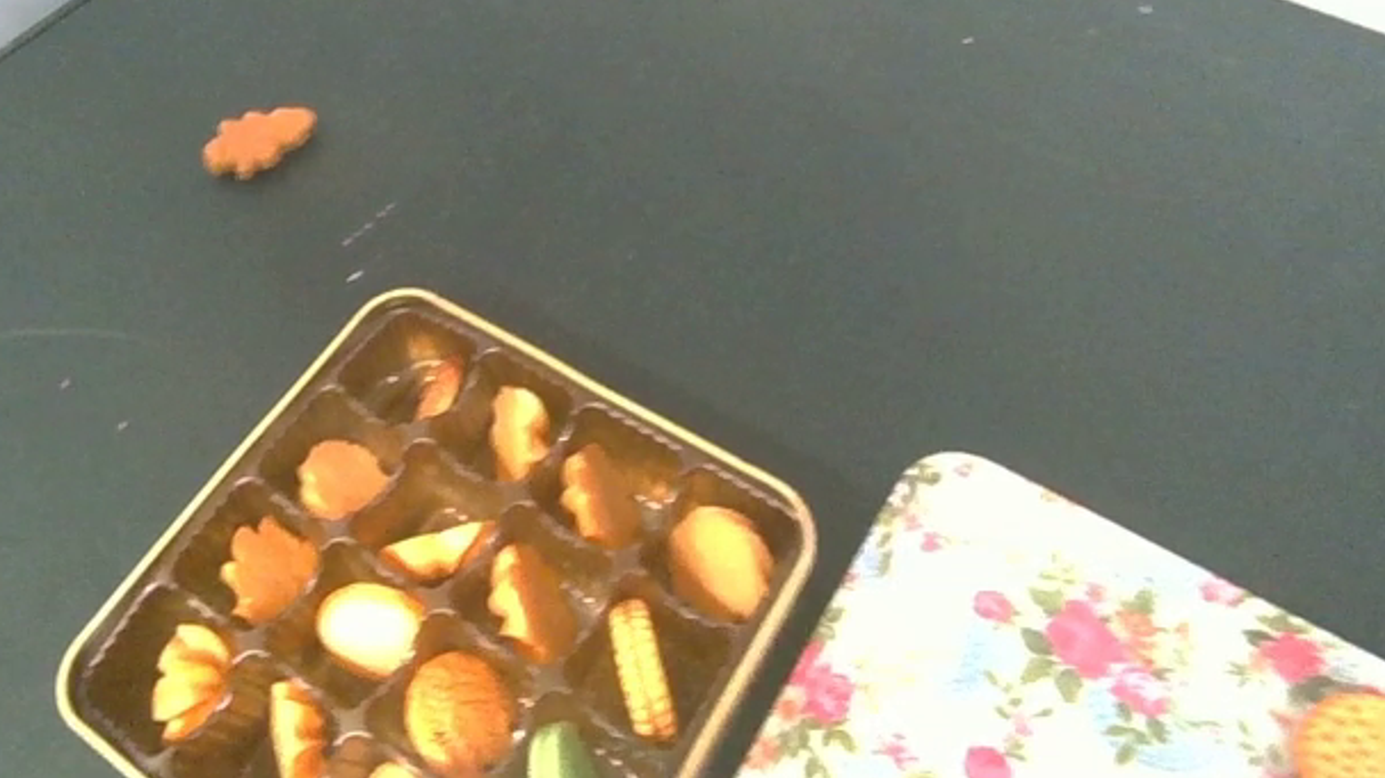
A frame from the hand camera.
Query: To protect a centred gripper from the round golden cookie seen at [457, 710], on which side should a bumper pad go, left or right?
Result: left
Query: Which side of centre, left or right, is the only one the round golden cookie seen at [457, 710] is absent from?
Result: right
